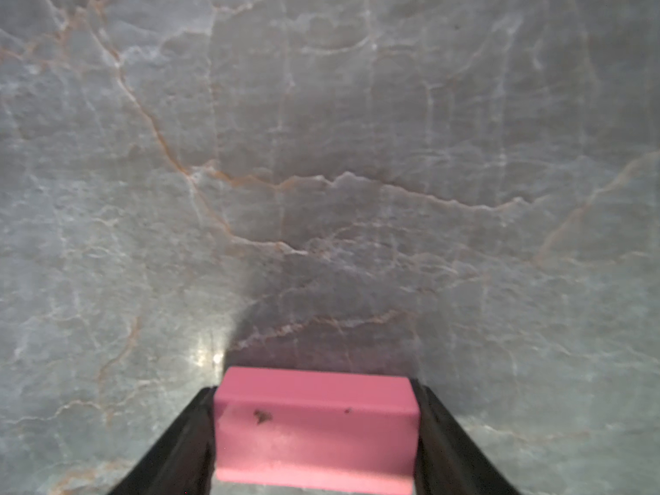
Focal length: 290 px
Prompt: Depth reading at the point at <343, 195> (cm)?
Response: Roughly 8.6 cm.

Prompt: what is distance of the point at <559, 446> to the camera
In cm, please.
Response: Roughly 10.4 cm.

Prompt: does the camera sit more than 17 cm from the held pink brick located at <315, 438>
Reply YES or NO.
Response: NO.

Prompt: For this image, determine the depth of the point at <636, 92>. In cm, please.
Response: Roughly 8.1 cm.

Prompt: Could you tell me how far apart the held pink brick located at <315, 438> and the point at <559, 446> really are (cm)?
Response: Roughly 8.3 cm.

Prompt: From the camera's point of view, is the point at <407, 150> or the point at <6, 434> farther away?
Response: The point at <6, 434>.

